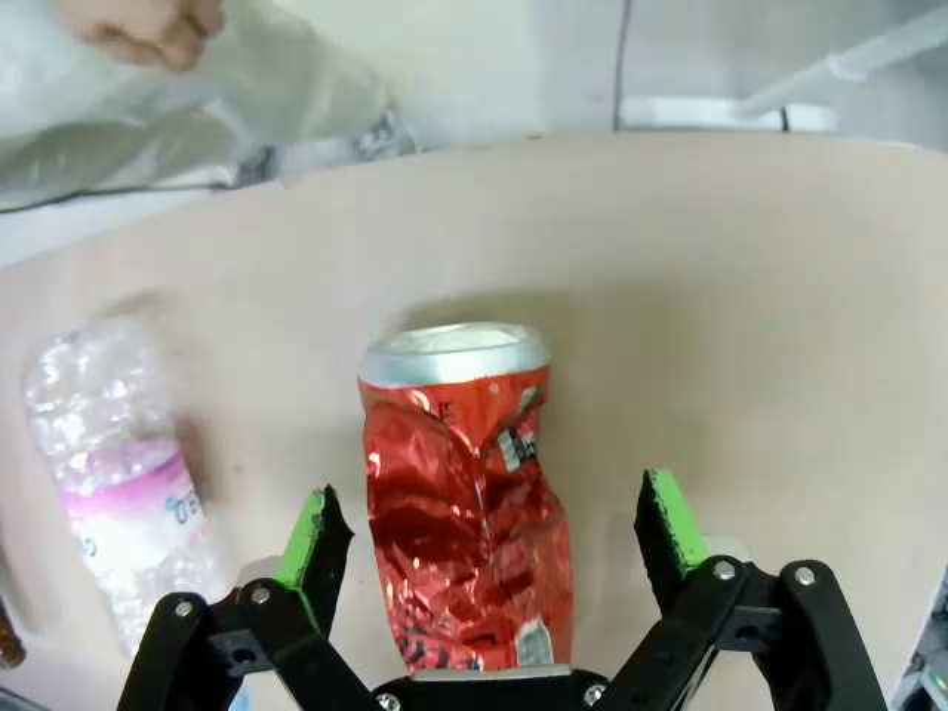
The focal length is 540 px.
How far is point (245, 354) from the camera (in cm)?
17.1
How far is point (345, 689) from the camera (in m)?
0.071
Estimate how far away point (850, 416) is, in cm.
15.7
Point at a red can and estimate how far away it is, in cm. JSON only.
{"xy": [461, 491], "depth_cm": 12.8}
